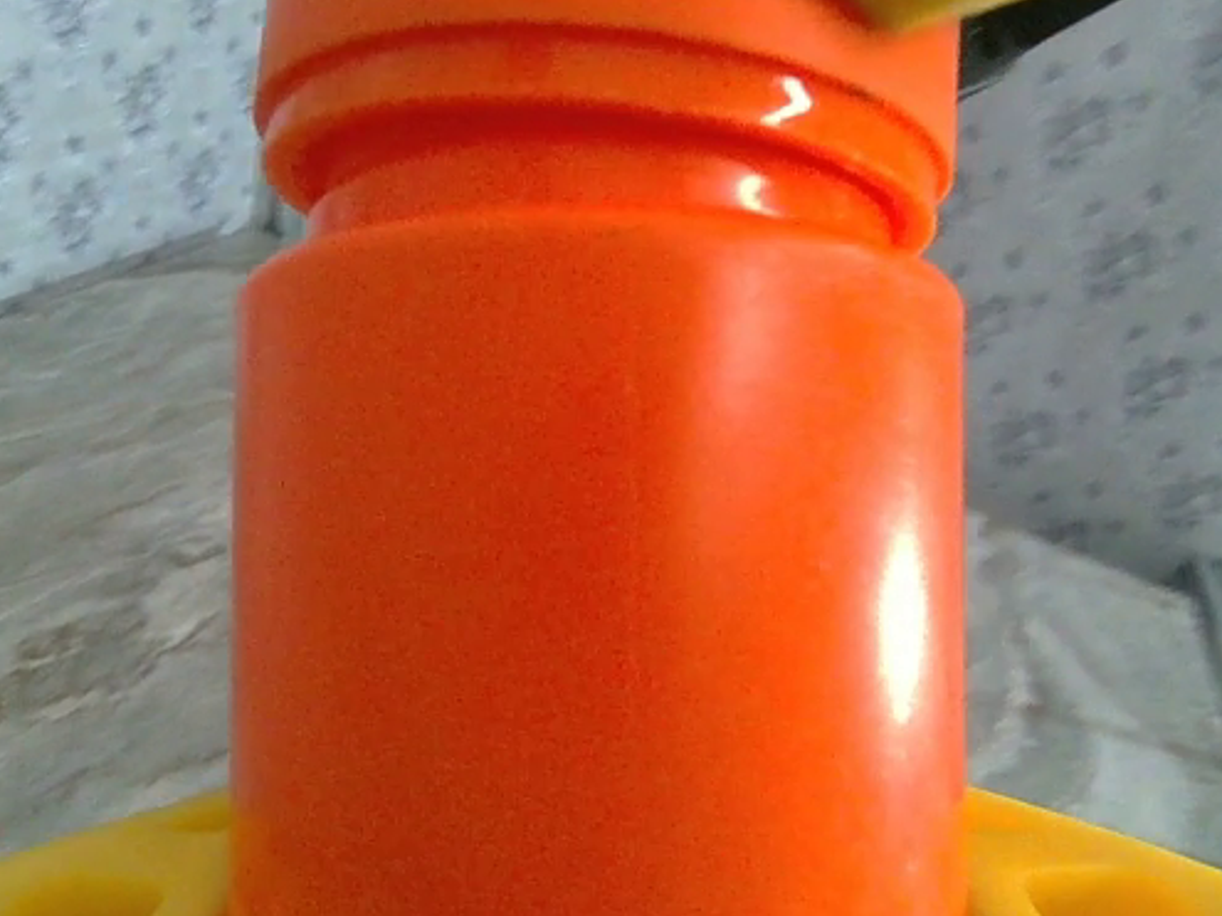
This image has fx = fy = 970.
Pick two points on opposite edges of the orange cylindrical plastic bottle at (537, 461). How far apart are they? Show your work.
Real size ≈ 4.5 cm
Endpoints: (238, 461), (959, 461)
Size in pixels = 959 − 238 = 721 px
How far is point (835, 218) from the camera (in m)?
0.061
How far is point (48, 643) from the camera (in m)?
0.370
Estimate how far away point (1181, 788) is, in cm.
45.3
